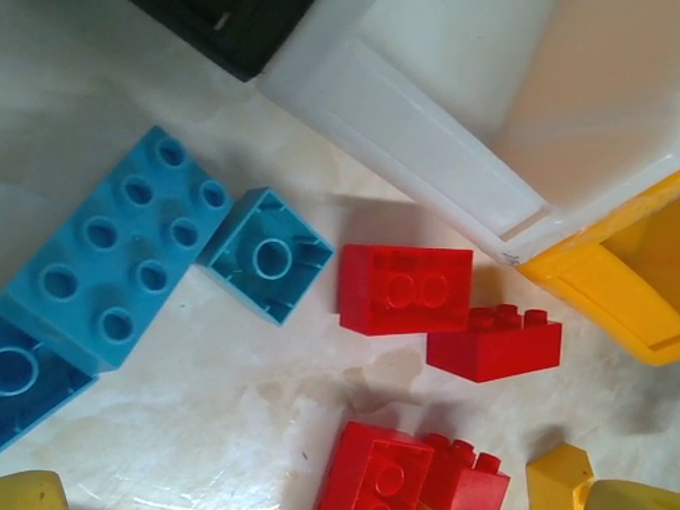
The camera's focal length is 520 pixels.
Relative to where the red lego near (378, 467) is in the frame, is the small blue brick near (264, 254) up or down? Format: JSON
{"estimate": "up"}
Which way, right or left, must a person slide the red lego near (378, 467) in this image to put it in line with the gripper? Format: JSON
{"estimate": "left"}
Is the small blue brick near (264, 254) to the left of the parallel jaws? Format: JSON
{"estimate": true}
